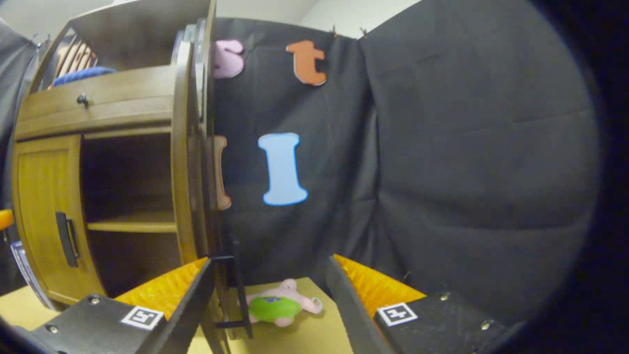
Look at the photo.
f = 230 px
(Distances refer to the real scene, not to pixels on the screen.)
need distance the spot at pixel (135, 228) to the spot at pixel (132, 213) approx. 13 centimeters
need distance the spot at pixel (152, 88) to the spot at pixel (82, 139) approx. 21 centimeters
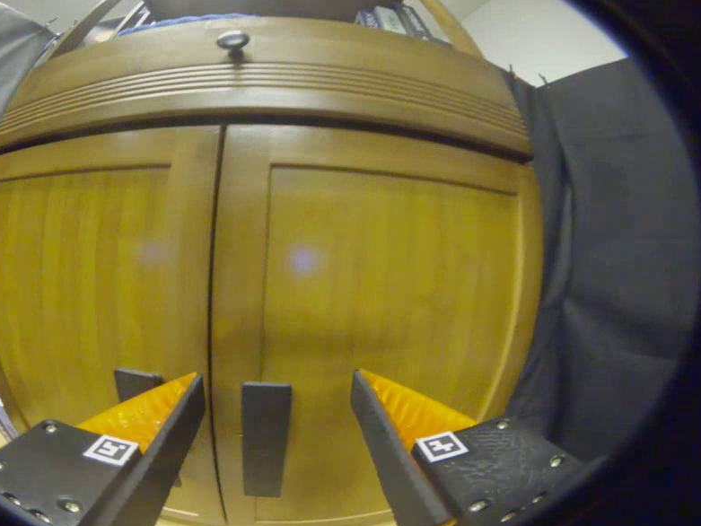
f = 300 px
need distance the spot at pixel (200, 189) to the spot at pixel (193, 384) approx. 14 centimeters
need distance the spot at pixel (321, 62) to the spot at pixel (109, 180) approx. 20 centimeters
